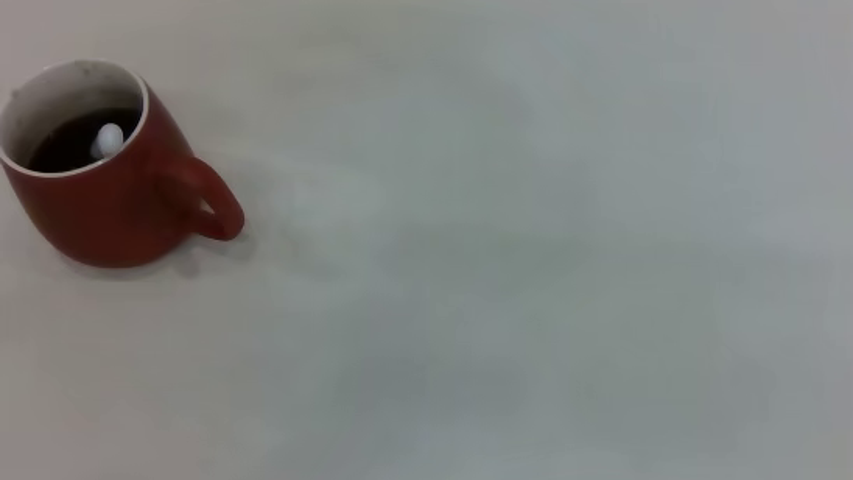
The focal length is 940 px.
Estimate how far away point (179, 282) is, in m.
0.55
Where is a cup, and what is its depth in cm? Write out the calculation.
Location: (101, 208)
Opposite edges: (39, 231), (176, 123)
Apparent span = √((176 − 39)² + (231 − 123)²) = 174 px
Actual span ≈ 9.8 cm
Distance = focal length × actual span ÷ apparent span = 940 × 9.8 ÷ 174 = 52.9 cm
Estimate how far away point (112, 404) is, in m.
0.51
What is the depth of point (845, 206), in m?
0.58
